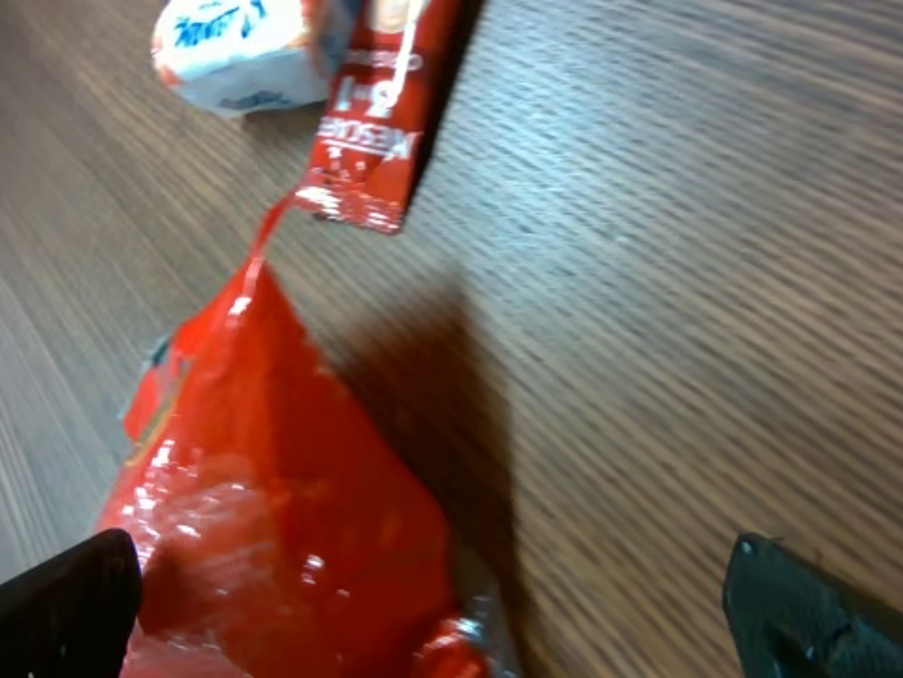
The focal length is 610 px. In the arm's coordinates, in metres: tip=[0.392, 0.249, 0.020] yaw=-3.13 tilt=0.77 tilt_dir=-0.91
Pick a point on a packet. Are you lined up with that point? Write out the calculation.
Packet: pixel (247, 53)
Where the gripper would land if lowered vertically: (513, 535)
Gap right in the image ≈ -0.054 m
Gap up in the image ≈ 0.108 m
Image right, in the arm's axes = (cos(yaw), sin(yaw)) = (cos(-3.13), sin(-3.13)) = (-1.000, -0.012)
Image up, in the arm's axes = (-sin(yaw), cos(yaw)) = (0.012, -1.000)
Move = gap right × image right + gap up × image up = -0.054 × (-1.000, -0.012) + 0.108 × (0.012, -1.000) = (0.055, -0.107) m
New position = tip + move = (0.392, 0.249) + (0.055, -0.107) = (0.447, 0.142) m
Length of the move = √(0.055² + (-0.107)²) = 0.120 m
Lined up (within 0.02 m)? 0.120 ≥ 0.02, so no
